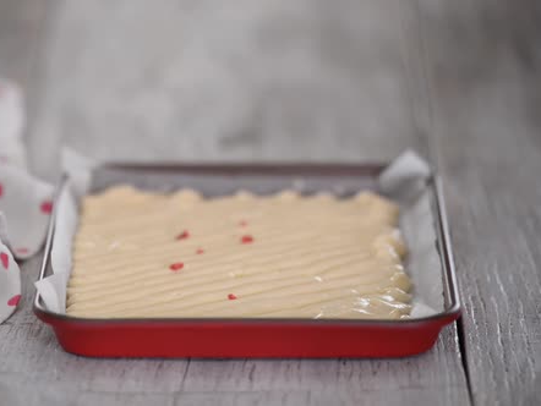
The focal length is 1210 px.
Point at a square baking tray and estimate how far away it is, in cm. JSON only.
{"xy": [253, 329], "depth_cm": 66.1}
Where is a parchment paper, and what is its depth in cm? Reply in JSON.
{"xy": [388, 185], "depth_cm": 80.7}
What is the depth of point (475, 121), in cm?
92.8
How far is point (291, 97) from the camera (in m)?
0.970
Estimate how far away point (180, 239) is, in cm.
75.7
